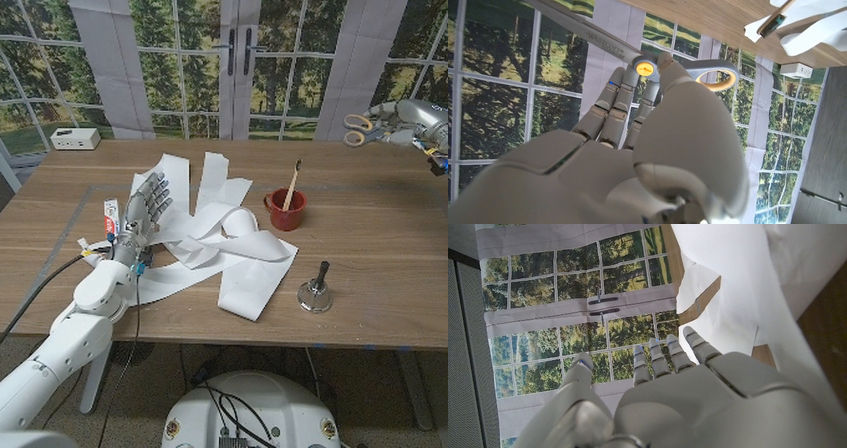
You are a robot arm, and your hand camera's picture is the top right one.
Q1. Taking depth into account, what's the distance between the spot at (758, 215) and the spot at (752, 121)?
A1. 18.6 inches

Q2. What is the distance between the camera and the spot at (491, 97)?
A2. 13.6 inches

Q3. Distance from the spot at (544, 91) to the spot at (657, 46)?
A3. 14.5 inches

